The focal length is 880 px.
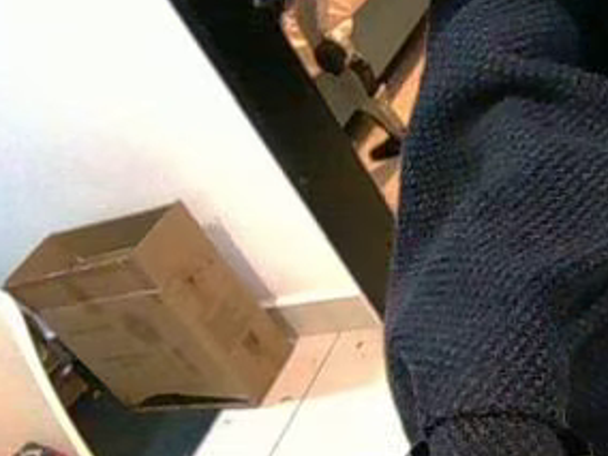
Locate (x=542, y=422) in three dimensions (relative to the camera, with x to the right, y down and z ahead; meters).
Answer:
(0.021, 0.017, 0.073)

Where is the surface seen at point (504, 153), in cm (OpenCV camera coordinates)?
(2.1, -0.8, 9.1)

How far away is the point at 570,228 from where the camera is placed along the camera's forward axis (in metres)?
0.08

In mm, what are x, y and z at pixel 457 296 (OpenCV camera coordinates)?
(15, 7, 83)

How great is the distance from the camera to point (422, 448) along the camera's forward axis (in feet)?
0.25

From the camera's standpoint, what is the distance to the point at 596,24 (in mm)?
98

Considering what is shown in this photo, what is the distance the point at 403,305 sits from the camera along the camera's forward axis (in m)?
0.09

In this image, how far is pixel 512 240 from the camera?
0.08 meters

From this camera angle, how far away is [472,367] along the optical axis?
7.6 cm

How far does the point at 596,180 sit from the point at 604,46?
2.0 centimetres

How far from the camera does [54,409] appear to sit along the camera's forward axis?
2.415 ft

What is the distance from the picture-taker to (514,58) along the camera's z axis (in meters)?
0.10

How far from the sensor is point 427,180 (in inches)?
3.91
